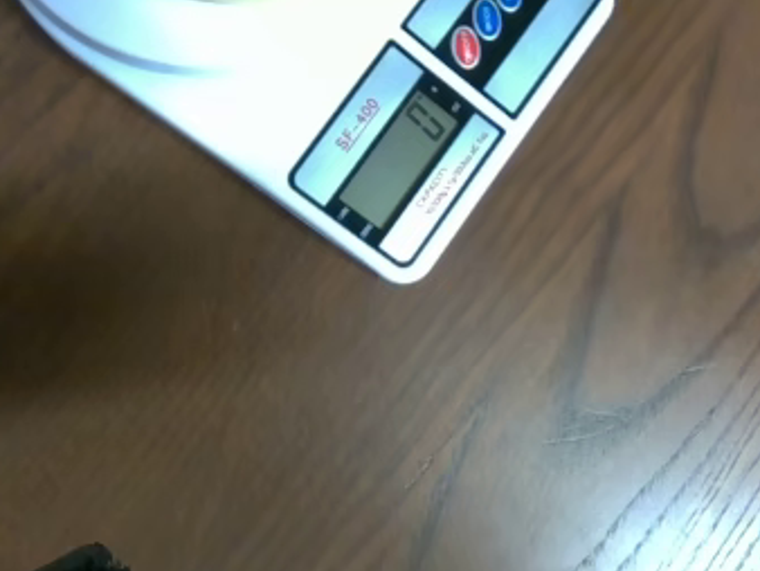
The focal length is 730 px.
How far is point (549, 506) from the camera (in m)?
0.295
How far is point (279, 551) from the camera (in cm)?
28.0
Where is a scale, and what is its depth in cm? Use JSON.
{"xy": [365, 84], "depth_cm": 27.1}
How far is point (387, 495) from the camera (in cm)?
28.7
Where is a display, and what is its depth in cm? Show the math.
Location: (419, 133)
Endpoints: (360, 212), (437, 107)
Apparent span = sqrt((437 - 360)^2 + (212 - 107)^2) = 130 px
True span: about 5.0 cm
Depth = focal length * true span / apparent span = 730 * 5.0 / 130 = 28.1 cm
